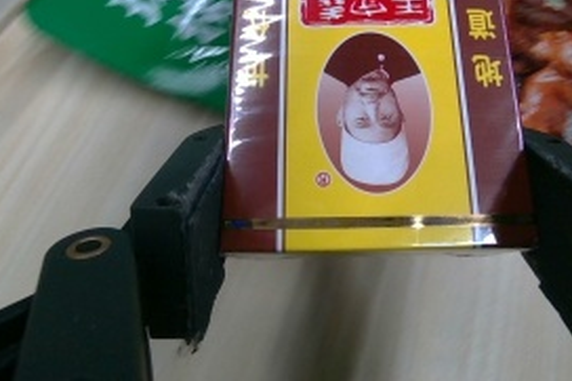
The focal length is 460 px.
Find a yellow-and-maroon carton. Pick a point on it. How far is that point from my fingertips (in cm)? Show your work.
Where the fingertips would meet: at (369, 159), depth ≈ 11.4 cm
Yellow-and-maroon carton: at (375, 165), depth ≈ 8.5 cm
Ahead = object depth - fingertip depth = 8.5 - 11.4 = -2.9 cm
Right of the fingertips ≈ -0.1 cm
Down from the fingertips ≈ -0.1 cm
Total distance = √(ahead² + right² + down²) = √((-2.9)² + (-0.1)² + (-0.1)²) = 2.9 cm
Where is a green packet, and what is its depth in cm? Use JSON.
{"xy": [133, 7], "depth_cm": 17.7}
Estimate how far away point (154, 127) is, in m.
0.168
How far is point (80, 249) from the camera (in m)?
0.066
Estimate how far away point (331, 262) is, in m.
0.152
